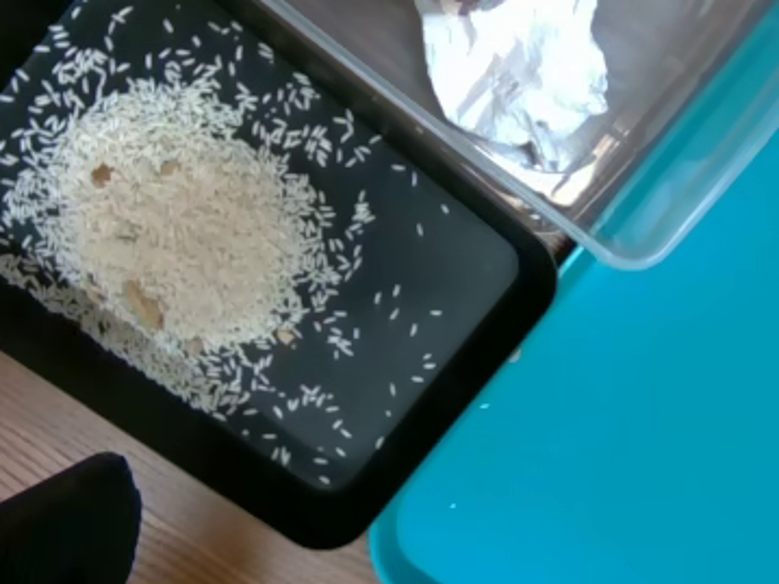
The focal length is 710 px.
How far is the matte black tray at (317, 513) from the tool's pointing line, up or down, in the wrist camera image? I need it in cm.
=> down: 21.7 cm
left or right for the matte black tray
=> left
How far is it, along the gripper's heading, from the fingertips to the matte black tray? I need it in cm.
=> 20.0 cm
